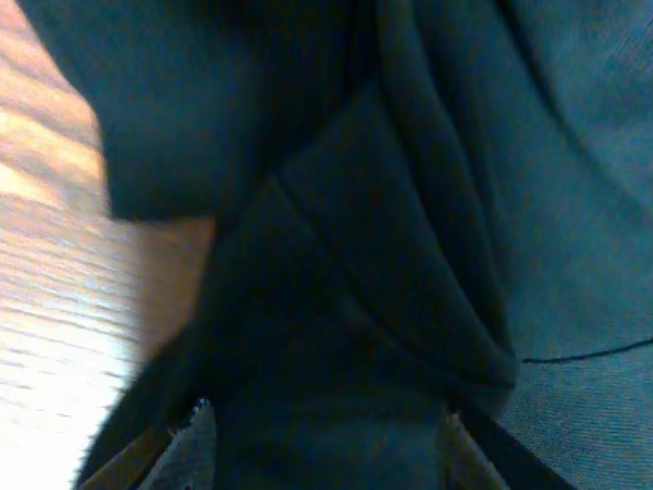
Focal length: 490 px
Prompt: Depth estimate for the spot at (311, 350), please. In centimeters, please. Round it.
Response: 13

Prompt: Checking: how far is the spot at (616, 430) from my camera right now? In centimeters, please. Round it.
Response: 15

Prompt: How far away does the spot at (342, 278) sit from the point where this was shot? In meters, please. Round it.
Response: 0.13

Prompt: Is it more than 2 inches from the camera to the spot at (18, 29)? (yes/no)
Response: Yes.

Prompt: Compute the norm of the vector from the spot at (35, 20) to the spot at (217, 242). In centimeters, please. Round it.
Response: 7

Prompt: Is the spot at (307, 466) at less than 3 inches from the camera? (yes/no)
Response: No.

